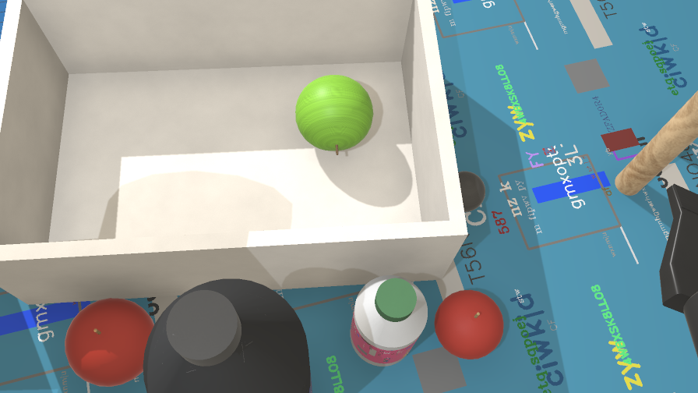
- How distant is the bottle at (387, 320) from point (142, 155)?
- 319 mm
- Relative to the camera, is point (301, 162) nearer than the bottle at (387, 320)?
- Nope
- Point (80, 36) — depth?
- 631 mm
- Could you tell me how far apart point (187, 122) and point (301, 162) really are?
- 127 mm
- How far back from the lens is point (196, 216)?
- 626 mm
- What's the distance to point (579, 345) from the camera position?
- 592 mm
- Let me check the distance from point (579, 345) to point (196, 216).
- 378 mm
